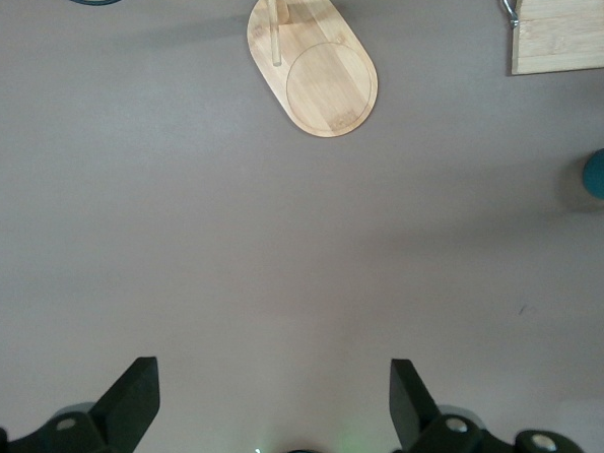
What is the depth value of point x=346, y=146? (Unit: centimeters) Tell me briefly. 58.6 cm, roughly.
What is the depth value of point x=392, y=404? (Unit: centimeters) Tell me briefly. 14.5 cm, roughly.
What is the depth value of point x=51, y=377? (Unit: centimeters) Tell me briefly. 68.9 cm, roughly.
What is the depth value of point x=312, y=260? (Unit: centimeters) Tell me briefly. 62.5 cm, roughly.
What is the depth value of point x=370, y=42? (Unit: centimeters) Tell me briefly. 55.4 cm, roughly.
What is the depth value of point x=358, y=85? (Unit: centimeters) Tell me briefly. 55.8 cm, roughly.
